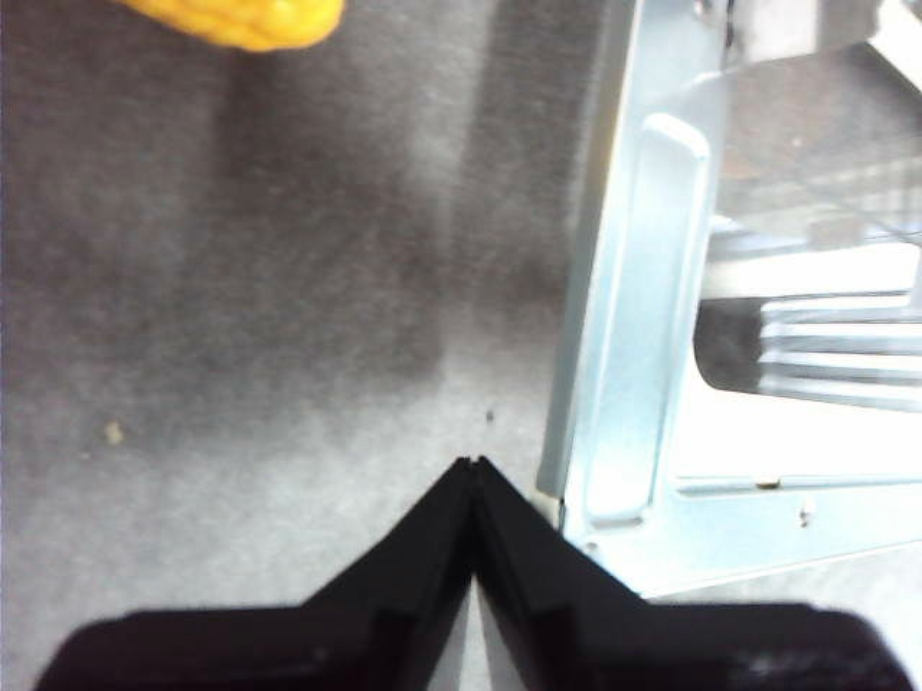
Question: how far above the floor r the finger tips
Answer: 4.0cm.

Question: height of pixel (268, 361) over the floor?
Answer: 0.0cm.

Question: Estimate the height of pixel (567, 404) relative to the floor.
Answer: 5.4cm.

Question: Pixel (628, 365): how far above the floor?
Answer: 5.6cm.

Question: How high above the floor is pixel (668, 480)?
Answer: 5.9cm.

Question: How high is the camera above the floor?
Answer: 13.1cm.

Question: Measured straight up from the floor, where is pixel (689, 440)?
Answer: 4.6cm.

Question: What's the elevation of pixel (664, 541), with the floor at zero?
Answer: 6.2cm.

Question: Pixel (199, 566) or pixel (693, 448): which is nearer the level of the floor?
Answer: Pixel (199, 566).

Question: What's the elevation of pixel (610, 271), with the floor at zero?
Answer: 5.3cm.

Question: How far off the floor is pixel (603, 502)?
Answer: 5.9cm.

